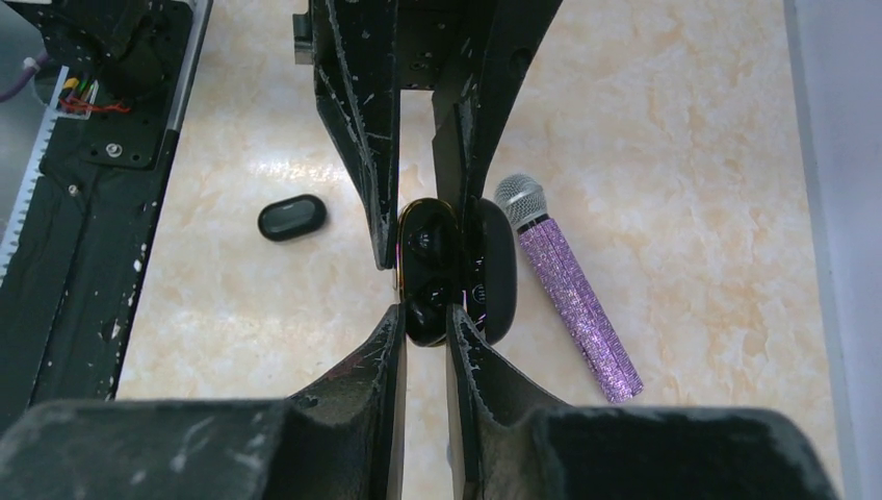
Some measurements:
How wide should I open the fingers to get around the purple glitter microphone?
[a] 1.9 centimetres
[b] 3.8 centimetres
b
Straight-line distance, the black earbud located at (426, 322) to the purple glitter microphone located at (567, 286)?
[a] 58.9 centimetres
[b] 30.1 centimetres
[c] 115.3 centimetres
[d] 225.7 centimetres
b
Which of the two, the black earbud or the purple glitter microphone, is further from the camera?
[a] the purple glitter microphone
[b] the black earbud
a
Compute the real length of the purple glitter microphone.
[a] 75.3 centimetres
[b] 42.0 centimetres
[c] 134.9 centimetres
[d] 23.5 centimetres
d
